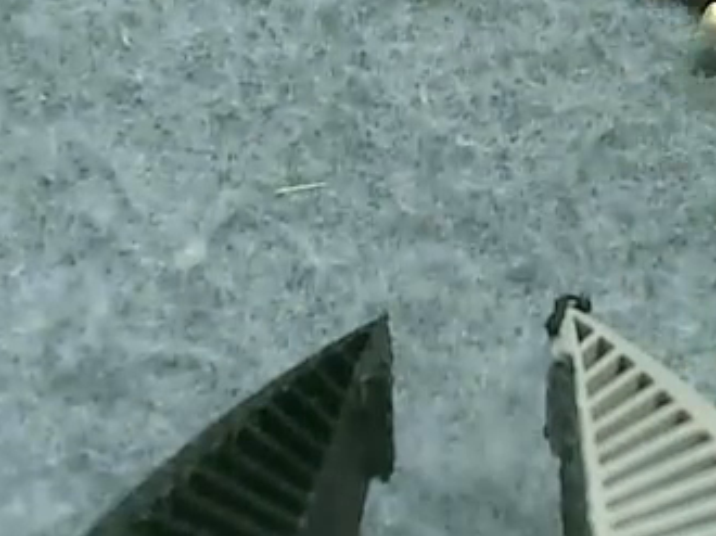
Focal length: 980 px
**Say the depth of pixel [16, 215].**
about 6in

**Depth of pixel [369, 7] from the viewer?**
about 6in

**quick check: pixel [578, 361] or pixel [673, 365] closer to cam?**
pixel [578, 361]

**Distance between pixel [233, 450] and pixel [369, 7] please**
about 3in

**Identify whichever of pixel [233, 450] and pixel [237, 259] lies farther from the camera.**
pixel [237, 259]

**Is the gap between the camera and pixel [521, 40] smaller than 10in? Write 1 for yes and 0 for no.**
1

